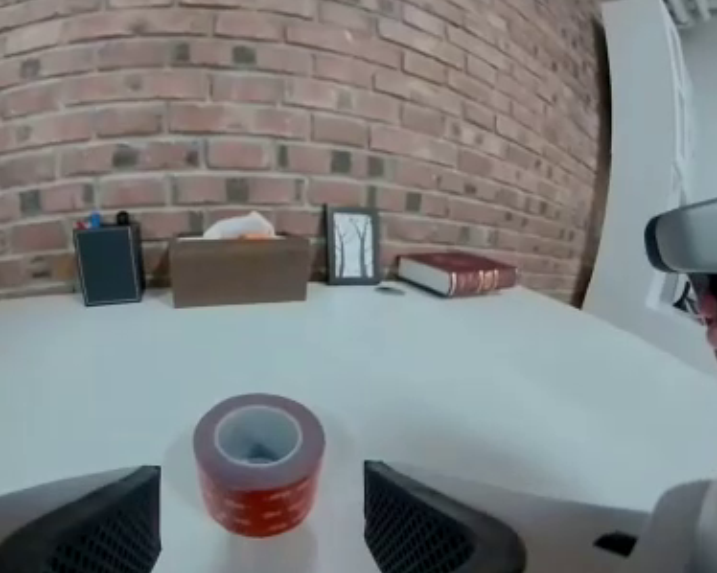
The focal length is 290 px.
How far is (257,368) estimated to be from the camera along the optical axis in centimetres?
23.4

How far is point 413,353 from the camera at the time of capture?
1.015 ft

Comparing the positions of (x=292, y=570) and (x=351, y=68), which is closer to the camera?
(x=292, y=570)

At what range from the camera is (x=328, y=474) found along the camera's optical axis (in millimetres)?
144

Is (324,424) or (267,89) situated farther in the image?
(267,89)

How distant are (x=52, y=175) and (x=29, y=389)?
37.0cm

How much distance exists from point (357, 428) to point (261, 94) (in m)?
0.50

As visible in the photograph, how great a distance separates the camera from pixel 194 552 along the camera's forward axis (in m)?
0.08

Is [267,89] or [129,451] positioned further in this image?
[267,89]

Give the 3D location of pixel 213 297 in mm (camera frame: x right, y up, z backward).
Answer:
(-193, -13, -353)

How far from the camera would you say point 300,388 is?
219mm

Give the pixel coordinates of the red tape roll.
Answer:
[257, 462]

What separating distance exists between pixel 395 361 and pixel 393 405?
0.237 feet

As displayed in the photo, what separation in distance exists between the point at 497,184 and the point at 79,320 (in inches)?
35.26

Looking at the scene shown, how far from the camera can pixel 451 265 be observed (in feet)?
1.84

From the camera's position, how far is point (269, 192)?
0.47 meters

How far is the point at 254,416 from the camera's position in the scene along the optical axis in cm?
12.3

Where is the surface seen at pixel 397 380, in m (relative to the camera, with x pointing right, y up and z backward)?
(0.037, -0.083, -0.255)
